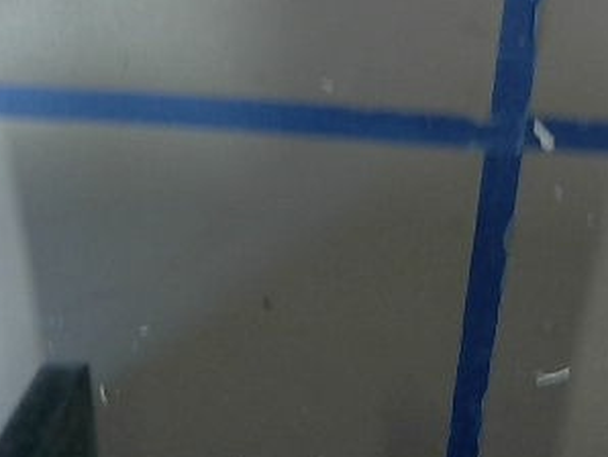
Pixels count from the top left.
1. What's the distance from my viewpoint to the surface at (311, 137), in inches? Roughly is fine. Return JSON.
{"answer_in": 10}
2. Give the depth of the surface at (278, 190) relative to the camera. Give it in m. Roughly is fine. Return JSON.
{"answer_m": 0.26}
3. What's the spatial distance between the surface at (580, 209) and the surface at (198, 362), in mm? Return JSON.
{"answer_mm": 121}
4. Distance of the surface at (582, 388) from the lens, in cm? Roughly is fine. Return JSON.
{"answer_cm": 28}
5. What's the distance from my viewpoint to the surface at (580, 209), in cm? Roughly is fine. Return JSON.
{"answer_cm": 26}
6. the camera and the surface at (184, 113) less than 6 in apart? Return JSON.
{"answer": false}
